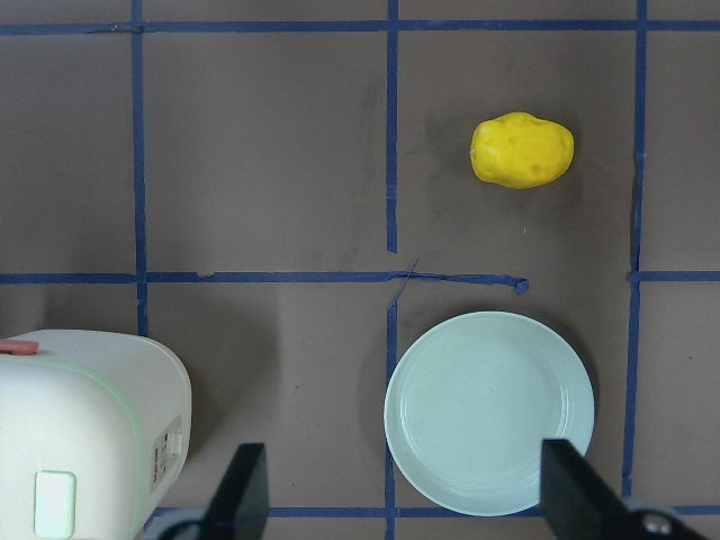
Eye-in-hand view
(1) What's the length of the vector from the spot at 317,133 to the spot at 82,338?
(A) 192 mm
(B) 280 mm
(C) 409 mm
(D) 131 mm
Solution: (B)
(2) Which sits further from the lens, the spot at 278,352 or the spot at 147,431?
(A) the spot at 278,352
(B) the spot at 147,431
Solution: (A)
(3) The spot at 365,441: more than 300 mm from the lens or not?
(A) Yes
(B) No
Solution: (A)
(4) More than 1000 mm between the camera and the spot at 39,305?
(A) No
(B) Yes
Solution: (A)
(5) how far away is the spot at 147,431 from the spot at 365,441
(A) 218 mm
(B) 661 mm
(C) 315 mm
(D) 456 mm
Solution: (A)
